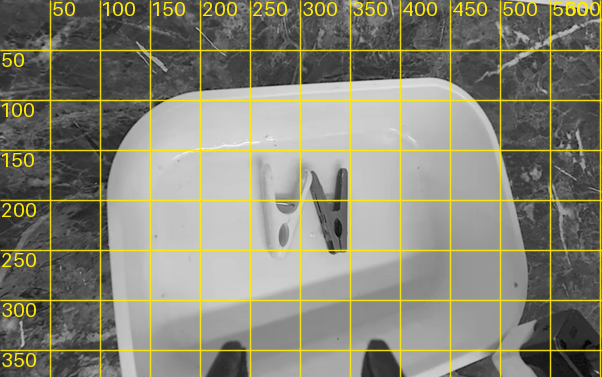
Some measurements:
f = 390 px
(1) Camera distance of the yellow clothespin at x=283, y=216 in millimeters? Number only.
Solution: 263
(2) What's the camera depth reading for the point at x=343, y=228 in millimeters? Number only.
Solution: 279
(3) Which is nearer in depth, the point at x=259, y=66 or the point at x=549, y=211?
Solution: point at x=259, y=66
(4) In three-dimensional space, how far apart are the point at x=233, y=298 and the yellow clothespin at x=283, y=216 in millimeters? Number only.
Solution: 56
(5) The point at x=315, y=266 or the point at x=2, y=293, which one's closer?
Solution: point at x=2, y=293
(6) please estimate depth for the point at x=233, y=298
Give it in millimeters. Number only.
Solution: 257
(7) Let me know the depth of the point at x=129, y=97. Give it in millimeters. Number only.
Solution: 249
